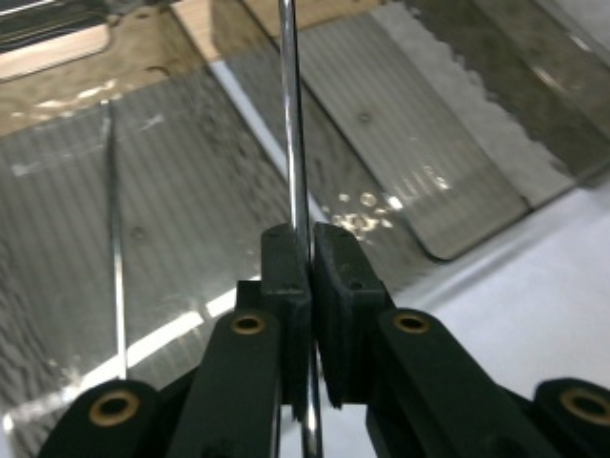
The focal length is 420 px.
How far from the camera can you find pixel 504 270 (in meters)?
0.306

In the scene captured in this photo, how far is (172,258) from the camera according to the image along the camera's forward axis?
0.851 feet

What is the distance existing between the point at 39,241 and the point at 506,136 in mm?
336

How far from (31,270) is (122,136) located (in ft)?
0.361

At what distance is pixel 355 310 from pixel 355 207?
7.44 inches

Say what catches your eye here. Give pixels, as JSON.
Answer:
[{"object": "metal rod", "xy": [292, 123]}]

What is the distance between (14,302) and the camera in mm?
211

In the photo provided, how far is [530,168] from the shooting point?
1.041 ft

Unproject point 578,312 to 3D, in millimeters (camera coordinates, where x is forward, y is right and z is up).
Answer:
(304, 191, -58)

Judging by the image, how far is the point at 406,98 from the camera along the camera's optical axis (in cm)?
35.4

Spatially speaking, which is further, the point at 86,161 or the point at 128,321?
the point at 86,161

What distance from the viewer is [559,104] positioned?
280 millimetres

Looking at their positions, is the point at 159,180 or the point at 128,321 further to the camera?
the point at 159,180

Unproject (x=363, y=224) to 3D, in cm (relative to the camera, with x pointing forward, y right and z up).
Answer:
(25.2, 3.4, 0.3)

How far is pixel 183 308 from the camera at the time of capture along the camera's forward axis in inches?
9.78

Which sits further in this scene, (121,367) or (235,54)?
(235,54)

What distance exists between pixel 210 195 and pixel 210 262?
0.049 meters

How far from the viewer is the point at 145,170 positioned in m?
0.281
